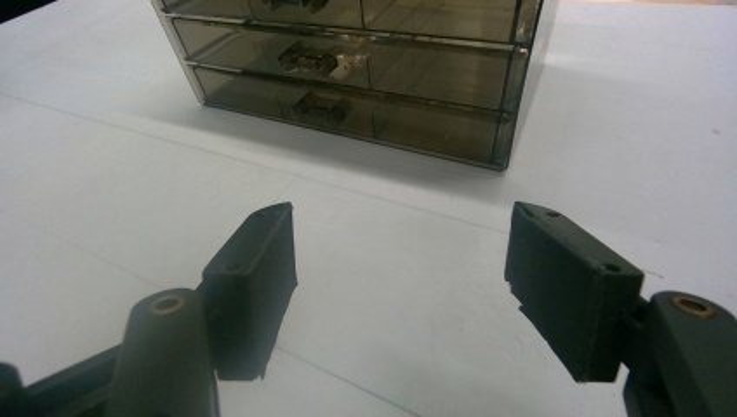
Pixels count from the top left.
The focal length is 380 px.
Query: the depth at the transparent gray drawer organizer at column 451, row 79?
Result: ~7 inches
